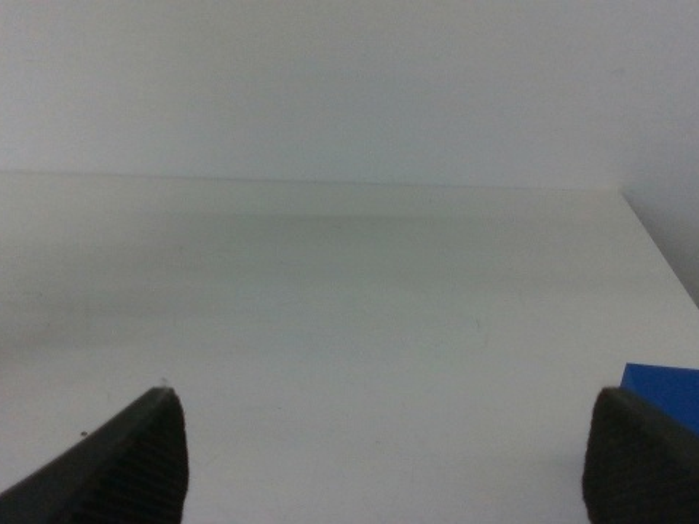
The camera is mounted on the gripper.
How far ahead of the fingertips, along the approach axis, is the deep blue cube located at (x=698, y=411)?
Roughly 0.143 metres.
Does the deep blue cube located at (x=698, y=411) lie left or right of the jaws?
Right.
